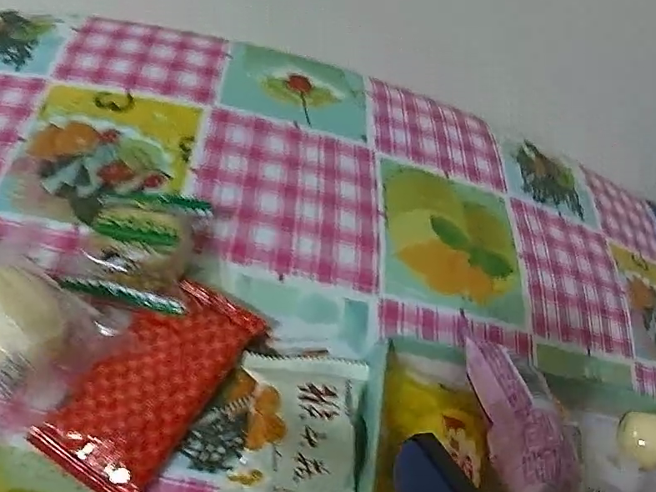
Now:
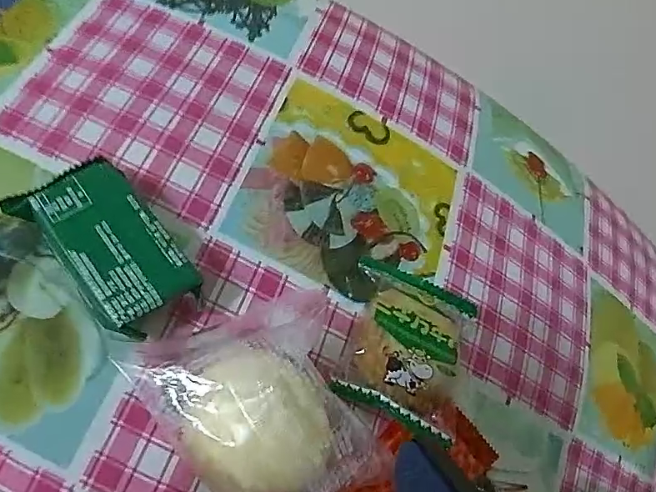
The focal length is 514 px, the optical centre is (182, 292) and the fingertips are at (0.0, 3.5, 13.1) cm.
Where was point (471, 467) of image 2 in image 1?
[228, 332]
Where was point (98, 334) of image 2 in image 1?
out of view
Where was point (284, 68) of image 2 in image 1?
[42, 81]
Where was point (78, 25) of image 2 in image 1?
out of view
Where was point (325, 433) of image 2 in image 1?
[51, 316]
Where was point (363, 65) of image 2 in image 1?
[110, 56]
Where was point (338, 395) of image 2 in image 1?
[71, 291]
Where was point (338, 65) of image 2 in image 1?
[87, 64]
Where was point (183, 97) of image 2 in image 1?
out of view
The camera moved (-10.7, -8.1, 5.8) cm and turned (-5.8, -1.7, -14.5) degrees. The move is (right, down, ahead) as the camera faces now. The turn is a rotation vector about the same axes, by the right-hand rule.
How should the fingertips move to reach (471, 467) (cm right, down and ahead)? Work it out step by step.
Match in image 1: (228, 332)
Lens distortion: too large to triangulate
Depth by eye: about 20.5 cm
Right of the camera: about 13.7 cm
Down from the camera: about 8.3 cm
Offset = (right, down, depth) - fingertips = (13.7, 8.3, 20.5) - (0.0, 3.5, 13.1) = (13.7, 4.8, 7.4) cm
Would closing now pinch that exact spot? no
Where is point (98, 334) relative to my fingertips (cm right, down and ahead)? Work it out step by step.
Match in image 1: out of view, so can't triangulate
Depth by eye: about 21.1 cm
Right of the camera = (x - centre x) * depth / focal length = (98 - 182) * 21.1 / 514 = -3.4 cm
Down from the camera = (y - centre y) * depth / focal length = (334 - 292) * 21.1 / 514 = 1.7 cm
Offset = (right, down, depth) - fingertips = (-3.4, 1.7, 21.1) - (0.0, 3.5, 13.1) = (-3.4, -1.8, 8.0) cm
Would closing now pinch that exact spot? no
